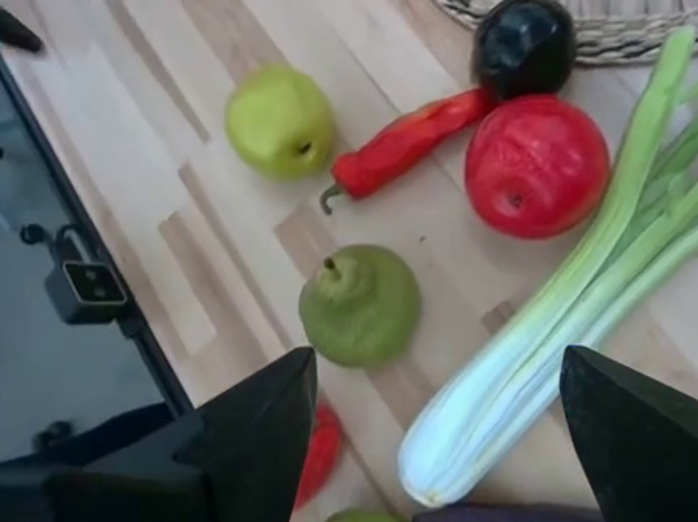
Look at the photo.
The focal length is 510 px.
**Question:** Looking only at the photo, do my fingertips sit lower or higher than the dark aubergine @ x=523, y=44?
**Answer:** lower

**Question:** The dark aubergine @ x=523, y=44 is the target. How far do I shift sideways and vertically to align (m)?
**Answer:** 0.064 right; 0.080 up

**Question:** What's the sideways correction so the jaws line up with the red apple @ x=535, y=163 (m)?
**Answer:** 0.063 right

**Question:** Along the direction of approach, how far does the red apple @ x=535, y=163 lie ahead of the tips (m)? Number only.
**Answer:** 0.172

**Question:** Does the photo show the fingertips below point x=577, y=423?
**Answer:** no

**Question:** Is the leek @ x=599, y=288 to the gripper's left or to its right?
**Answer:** right

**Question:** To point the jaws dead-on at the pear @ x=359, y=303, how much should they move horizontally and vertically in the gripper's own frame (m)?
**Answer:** 0.030 left; 0.060 down

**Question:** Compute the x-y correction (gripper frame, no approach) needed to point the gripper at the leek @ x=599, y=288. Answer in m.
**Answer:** 0.107 right; 0.051 down

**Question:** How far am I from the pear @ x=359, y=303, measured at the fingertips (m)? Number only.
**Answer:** 0.185

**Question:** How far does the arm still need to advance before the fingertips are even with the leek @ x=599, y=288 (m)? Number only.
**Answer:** 0.173

